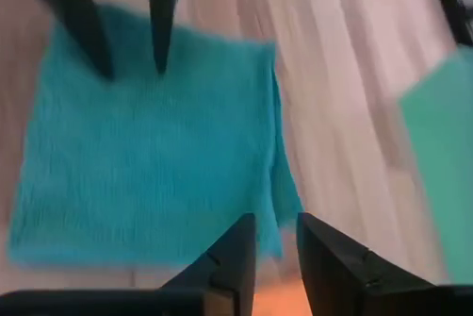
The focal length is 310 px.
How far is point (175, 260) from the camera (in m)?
0.17
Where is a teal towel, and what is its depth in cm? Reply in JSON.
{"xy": [142, 160], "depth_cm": 17.4}
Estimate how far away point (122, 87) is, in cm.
18.2
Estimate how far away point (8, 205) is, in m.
0.15
